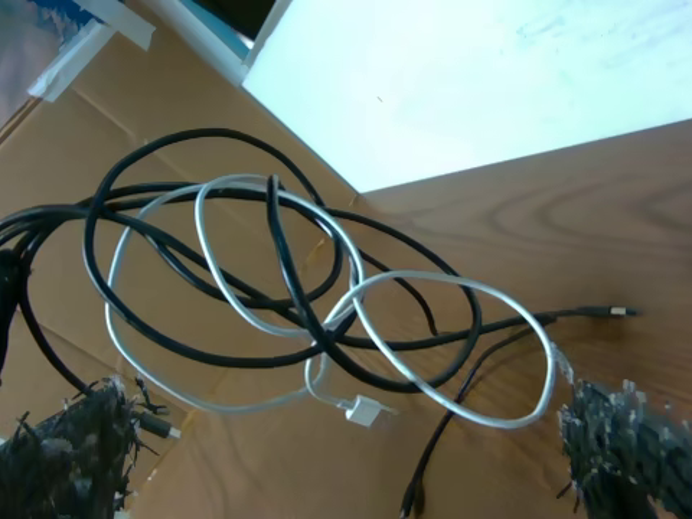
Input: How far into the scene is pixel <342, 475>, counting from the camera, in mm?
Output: 475 mm.
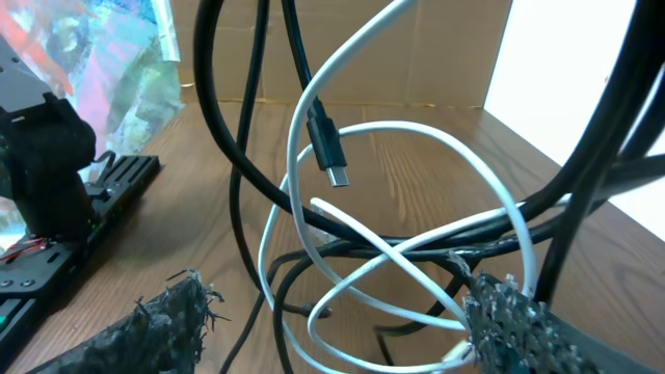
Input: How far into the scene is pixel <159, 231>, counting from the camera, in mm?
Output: 436 mm.
